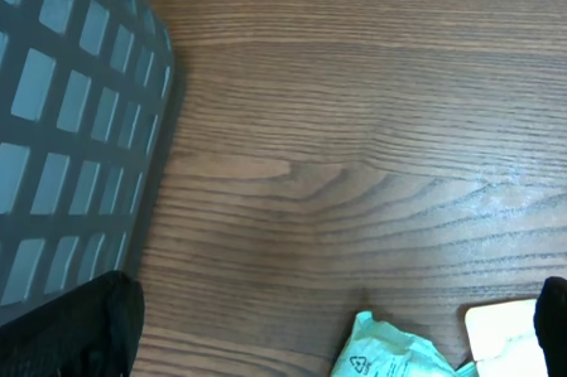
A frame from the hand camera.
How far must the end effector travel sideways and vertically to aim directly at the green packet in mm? right 30, down 135
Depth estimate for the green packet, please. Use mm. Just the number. 234
